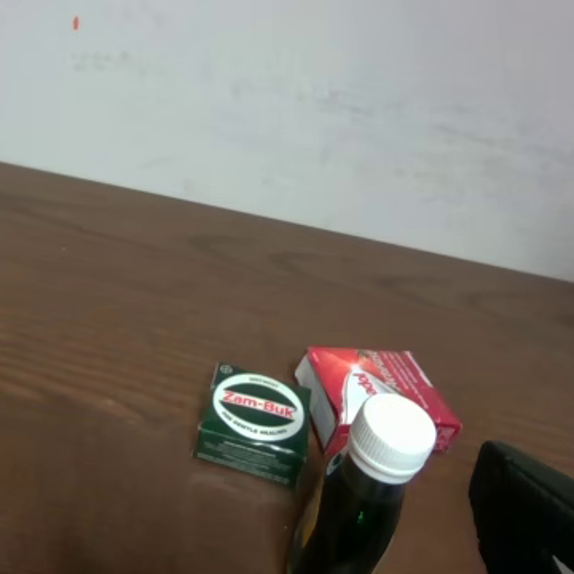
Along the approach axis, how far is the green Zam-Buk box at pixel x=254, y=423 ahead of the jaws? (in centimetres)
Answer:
16.2 cm
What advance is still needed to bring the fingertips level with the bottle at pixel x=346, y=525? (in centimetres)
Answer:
7.2 cm
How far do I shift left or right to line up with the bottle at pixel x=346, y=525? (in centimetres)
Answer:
right 5.3 cm
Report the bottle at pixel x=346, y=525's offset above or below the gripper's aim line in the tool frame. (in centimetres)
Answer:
down 10.2 cm
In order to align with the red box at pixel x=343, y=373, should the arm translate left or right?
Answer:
right
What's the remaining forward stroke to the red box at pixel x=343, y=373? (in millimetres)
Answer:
206 mm
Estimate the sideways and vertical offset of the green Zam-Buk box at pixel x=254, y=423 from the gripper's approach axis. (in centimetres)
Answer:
right 2.4 cm, then down 12.8 cm
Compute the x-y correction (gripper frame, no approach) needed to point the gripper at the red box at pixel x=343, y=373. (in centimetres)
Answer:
right 8.4 cm, then down 12.5 cm
